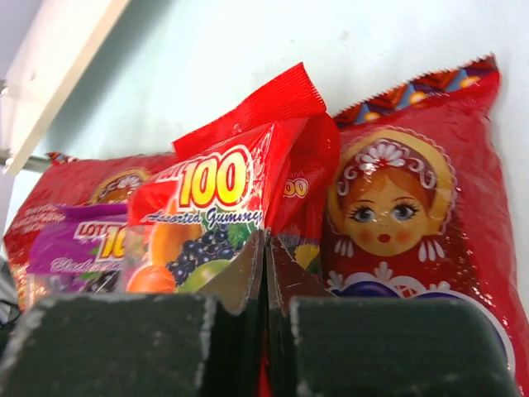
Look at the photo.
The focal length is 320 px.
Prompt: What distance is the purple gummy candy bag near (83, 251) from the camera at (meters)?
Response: Estimated at 0.244 meters.

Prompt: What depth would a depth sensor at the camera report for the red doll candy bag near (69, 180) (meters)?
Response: It's roughly 0.332 meters from the lens.

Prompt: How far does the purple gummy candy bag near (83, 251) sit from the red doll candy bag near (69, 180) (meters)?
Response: Roughly 0.125 meters.

